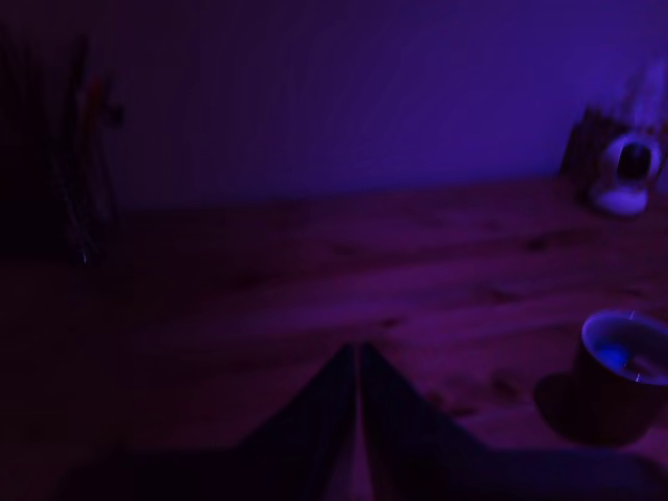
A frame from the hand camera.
The Euclidean distance from the blue-topped capsule at [624, 358] to pixel [344, 191] measures 496 mm.
The Euclidean distance from pixel [12, 39] to pixel [21, 151] measures 148 mm.
The Euclidean distance from pixel [485, 152] to pixel [330, 278] measures 403 mm.
The Euclidean distance from pixel [480, 391] to pixel [483, 159] measures 496 mm.
Depth-wise, pixel [344, 191] exceeds the blue-topped capsule at [624, 358] by 384 mm.
The distance between the camera and pixel [21, 151] comes out to 649 mm.
Pixel [12, 39] sits 574 mm from the camera.
In camera coordinates, pixel [483, 159] has a depth of 828 mm.
